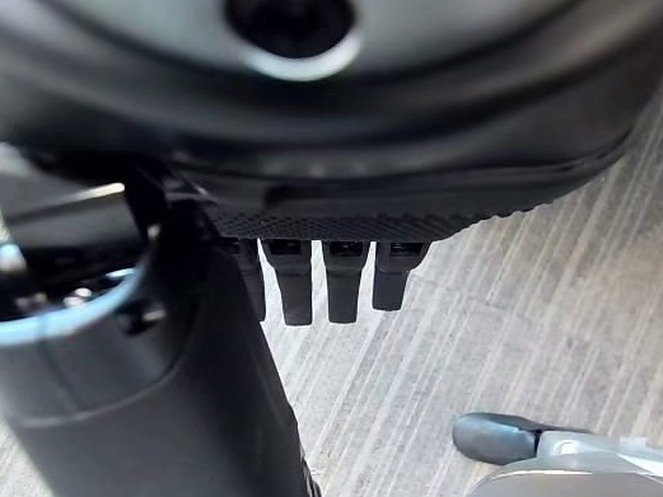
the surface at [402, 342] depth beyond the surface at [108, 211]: 20.3 inches
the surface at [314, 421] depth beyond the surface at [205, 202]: 19.5 inches
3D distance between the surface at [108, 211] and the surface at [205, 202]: 0.7 inches
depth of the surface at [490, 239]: 22.4 inches
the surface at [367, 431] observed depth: 21.6 inches
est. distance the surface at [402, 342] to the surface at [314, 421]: 7.0 inches
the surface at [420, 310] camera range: 22.4 inches
